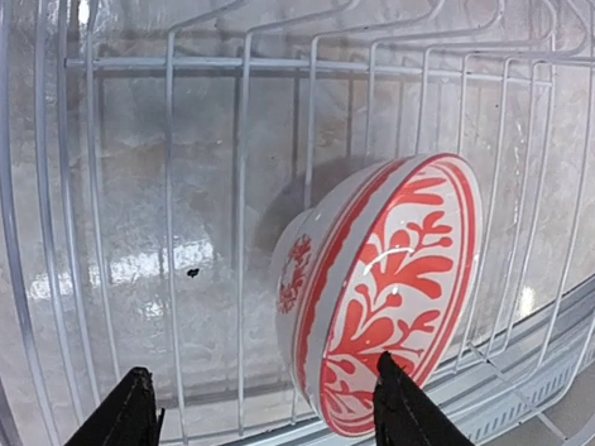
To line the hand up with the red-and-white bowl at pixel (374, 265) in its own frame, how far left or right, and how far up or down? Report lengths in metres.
Right: 0.050 metres, down: 0.035 metres
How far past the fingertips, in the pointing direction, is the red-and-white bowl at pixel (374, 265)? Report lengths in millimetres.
Roughly 87 millimetres
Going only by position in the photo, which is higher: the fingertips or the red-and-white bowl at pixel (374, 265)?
The red-and-white bowl at pixel (374, 265)
